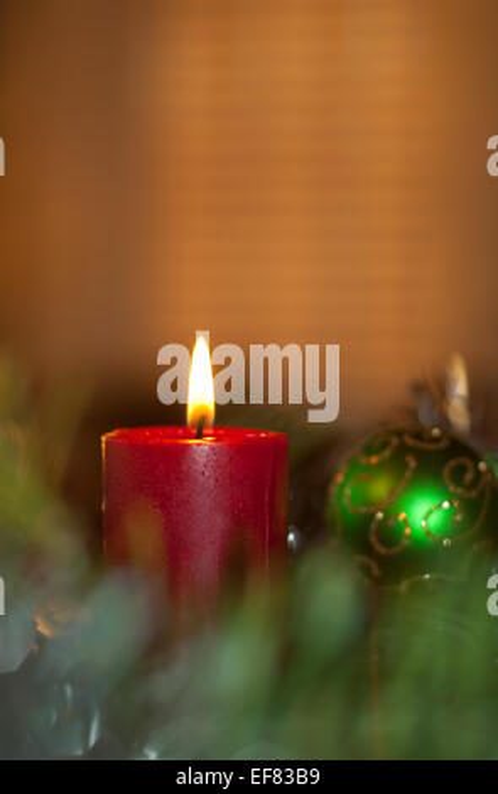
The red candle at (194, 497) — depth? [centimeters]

Approx. 58.0 cm

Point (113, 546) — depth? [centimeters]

Approx. 58.9 cm

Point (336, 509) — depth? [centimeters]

Approx. 65.2 cm

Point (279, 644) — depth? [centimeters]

Approx. 56.1 cm

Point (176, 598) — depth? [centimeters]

Approx. 57.7 cm

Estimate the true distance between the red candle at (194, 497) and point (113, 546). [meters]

Approx. 0.037 m

